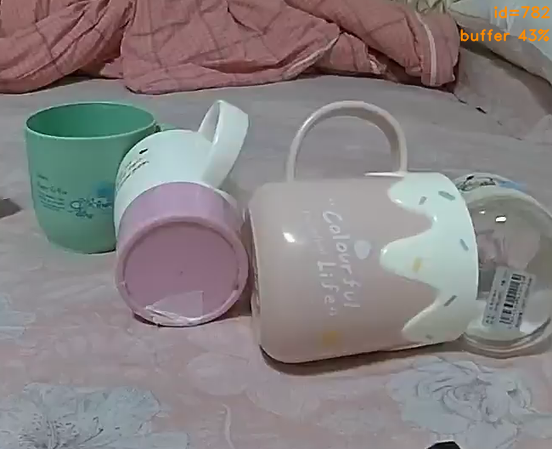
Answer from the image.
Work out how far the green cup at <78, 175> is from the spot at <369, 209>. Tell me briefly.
Roughly 19.1 cm.
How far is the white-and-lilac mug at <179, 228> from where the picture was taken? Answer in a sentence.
That's 23.2 cm.
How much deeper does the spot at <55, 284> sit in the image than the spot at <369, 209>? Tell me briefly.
Just about 6.6 cm.
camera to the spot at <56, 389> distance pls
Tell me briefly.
Depth: 19.2 cm.
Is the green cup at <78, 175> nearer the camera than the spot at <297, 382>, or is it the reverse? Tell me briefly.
The spot at <297, 382>, it seems.
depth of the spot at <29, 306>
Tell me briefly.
Estimated at 25.1 cm.
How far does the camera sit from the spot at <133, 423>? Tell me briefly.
17.8 cm or so.
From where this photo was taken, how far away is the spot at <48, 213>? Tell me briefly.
Close to 32.6 cm.
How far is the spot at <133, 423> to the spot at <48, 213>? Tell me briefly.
About 19.6 cm, straight-line.
